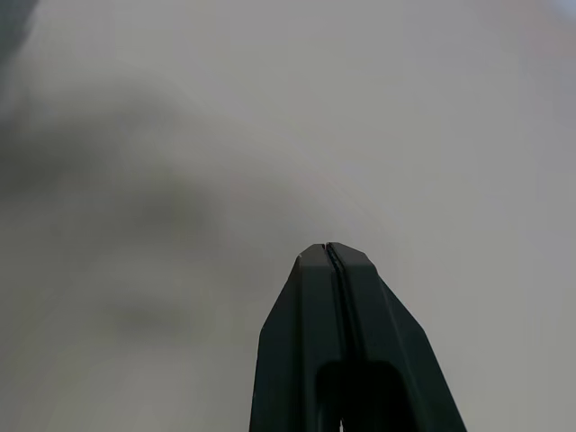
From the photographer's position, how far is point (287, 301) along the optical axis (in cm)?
7.2

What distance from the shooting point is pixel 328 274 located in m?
0.073

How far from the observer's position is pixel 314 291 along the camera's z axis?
69mm

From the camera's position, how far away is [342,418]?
0.063 metres

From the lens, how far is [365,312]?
0.212ft

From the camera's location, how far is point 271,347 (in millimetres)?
63

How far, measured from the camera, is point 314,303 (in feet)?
0.219

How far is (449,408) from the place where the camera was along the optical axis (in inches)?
2.17

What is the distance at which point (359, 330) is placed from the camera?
0.062 metres
